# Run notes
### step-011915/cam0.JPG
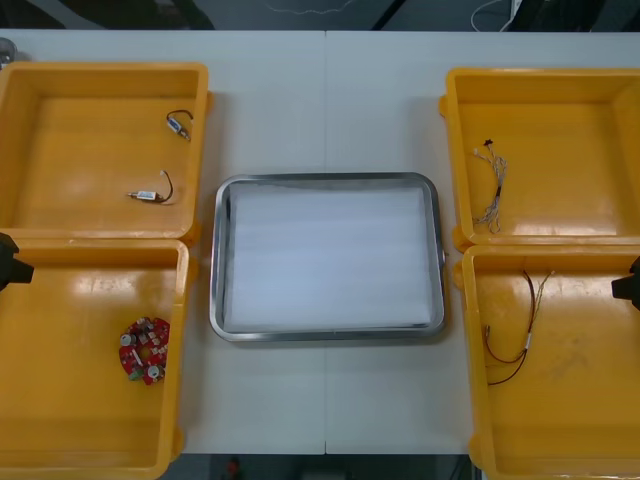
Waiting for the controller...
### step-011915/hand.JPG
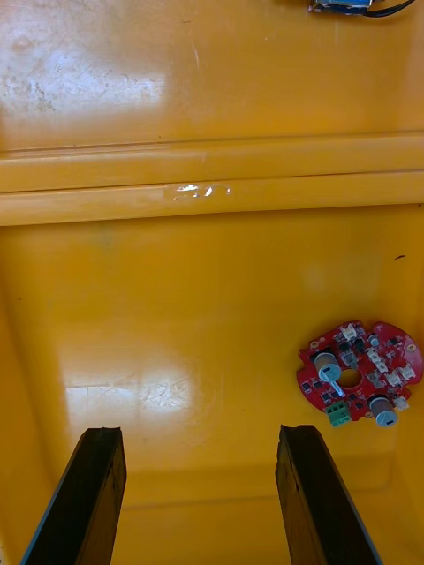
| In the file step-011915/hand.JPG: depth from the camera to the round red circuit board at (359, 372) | 267 mm |
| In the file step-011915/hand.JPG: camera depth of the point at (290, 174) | 160 mm |
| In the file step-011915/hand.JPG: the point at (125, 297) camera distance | 246 mm |
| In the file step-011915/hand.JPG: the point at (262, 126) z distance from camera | 213 mm |
